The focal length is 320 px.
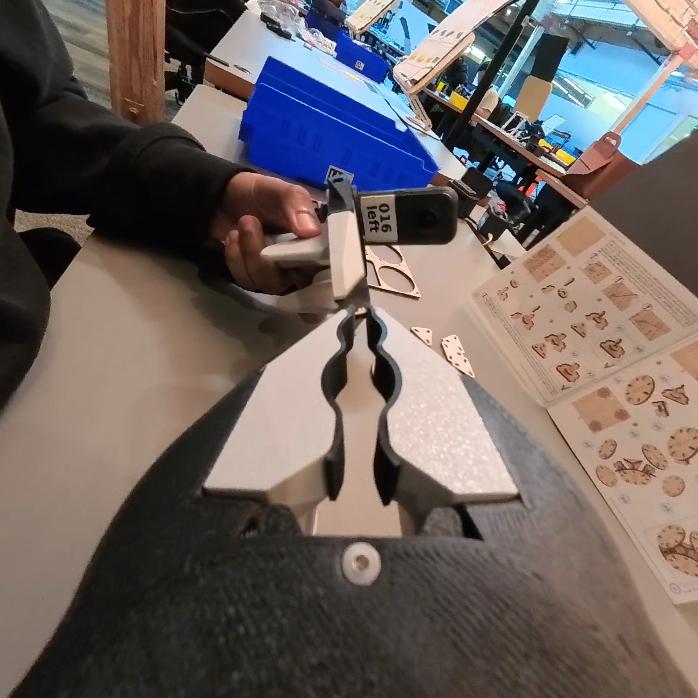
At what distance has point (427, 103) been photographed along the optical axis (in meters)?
3.804

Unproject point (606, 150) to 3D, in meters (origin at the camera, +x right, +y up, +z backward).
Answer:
(1.534, 1.179, -1.820)

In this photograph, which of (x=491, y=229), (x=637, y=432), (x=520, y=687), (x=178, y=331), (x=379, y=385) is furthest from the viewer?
(x=491, y=229)

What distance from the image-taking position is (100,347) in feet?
0.707

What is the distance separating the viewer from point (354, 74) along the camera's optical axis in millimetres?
1440

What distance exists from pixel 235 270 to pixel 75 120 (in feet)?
0.559

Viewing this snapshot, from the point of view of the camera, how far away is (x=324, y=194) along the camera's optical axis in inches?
19.98

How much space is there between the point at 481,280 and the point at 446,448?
20.68 inches

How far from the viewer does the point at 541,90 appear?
2.170 metres

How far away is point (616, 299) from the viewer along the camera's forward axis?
333mm

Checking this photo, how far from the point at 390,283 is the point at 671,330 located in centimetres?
28.9

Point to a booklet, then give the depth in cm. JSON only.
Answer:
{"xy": [624, 392], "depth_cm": 31.6}

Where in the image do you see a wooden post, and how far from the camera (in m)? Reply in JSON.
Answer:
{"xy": [135, 36], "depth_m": 1.372}

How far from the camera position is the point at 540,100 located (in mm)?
2190

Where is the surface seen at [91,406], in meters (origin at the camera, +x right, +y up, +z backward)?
(-0.145, -0.032, -0.192)

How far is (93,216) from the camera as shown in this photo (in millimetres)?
277

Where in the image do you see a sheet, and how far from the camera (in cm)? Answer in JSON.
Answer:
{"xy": [390, 277], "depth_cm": 42.4}

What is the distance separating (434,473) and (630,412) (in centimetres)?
35.6

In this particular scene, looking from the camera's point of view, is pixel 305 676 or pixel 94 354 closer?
pixel 305 676

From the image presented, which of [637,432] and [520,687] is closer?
[520,687]
